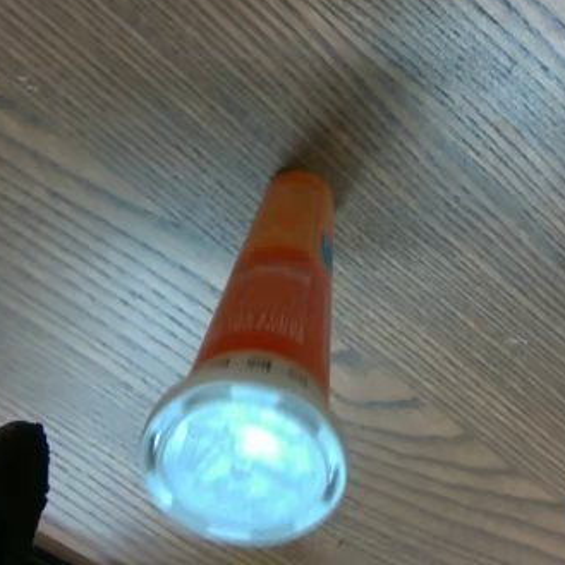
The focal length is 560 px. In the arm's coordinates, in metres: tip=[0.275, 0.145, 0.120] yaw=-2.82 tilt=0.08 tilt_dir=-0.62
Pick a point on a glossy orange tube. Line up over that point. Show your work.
Glossy orange tube: pixel (272, 316)
Going straight down, the gripper lands at: (306, 455)
Error right in the image ≈ -0.007 m
Error up in the image ≈ 0.016 m
Image right, in the arm's axes = (cos(yaw), sin(yaw)) = (cos(-2.82), sin(-2.82)) = (-0.949, -0.316)
Image up, in the arm's axes = (-sin(yaw), cos(yaw)) = (0.316, -0.949)
Move = error right · image right + error up · image up = -0.007 · (-0.949, -0.316) + 0.016 · (0.316, -0.949) = (0.012, -0.013) m
Goal = tip + move = (0.275, 0.145) + (0.012, -0.013) = (0.287, 0.132) m
Distance to move = √(0.012² + (-0.013)²) = 0.018 m
Lined up before moving (within 0.02 m)? 0.018 < 0.02, so yes
